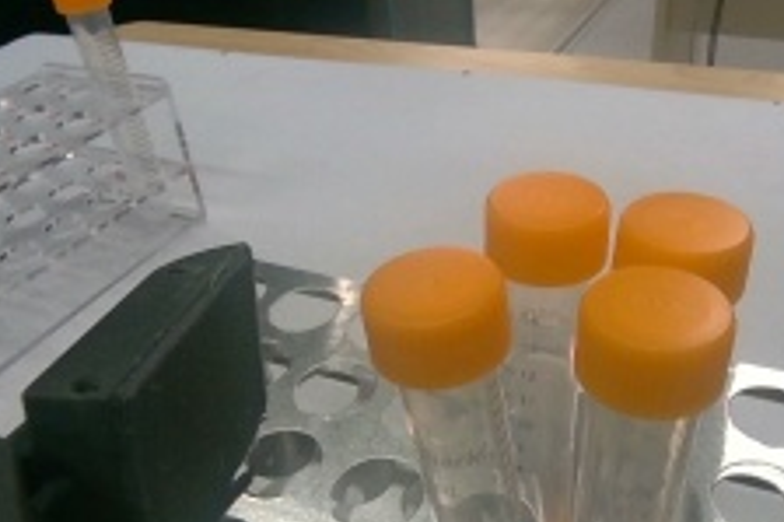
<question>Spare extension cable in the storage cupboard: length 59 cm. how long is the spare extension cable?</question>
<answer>59 cm</answer>
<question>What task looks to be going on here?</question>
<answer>Handling or moving capped tubes between racks</answer>
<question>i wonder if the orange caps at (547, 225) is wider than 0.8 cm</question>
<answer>Yes</answer>
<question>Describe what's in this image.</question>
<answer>Several clear tubes with orange screw caps stand in a metal rack with round holes on a light tabletop, with a dark gripper part at lower left and a clear plastic rack holding another tube behind it.</answer>
